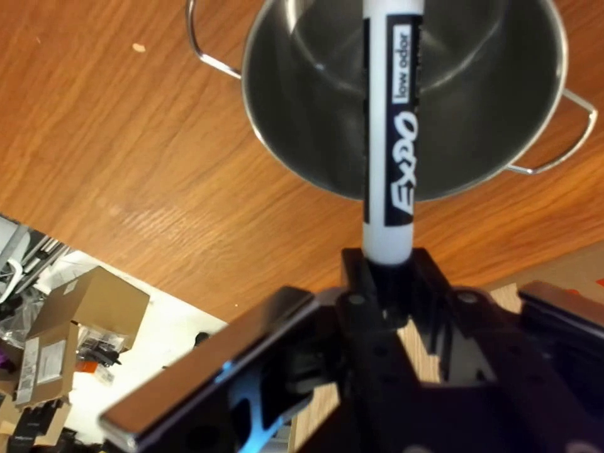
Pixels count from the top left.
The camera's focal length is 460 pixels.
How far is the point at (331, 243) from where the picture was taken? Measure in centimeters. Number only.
31.6
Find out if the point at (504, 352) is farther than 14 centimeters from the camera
nope
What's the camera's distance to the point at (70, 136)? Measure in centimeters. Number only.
27.0
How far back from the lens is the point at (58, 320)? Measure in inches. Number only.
63.5
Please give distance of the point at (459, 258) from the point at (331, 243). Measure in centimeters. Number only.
8.7
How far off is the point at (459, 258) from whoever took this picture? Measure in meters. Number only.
0.312
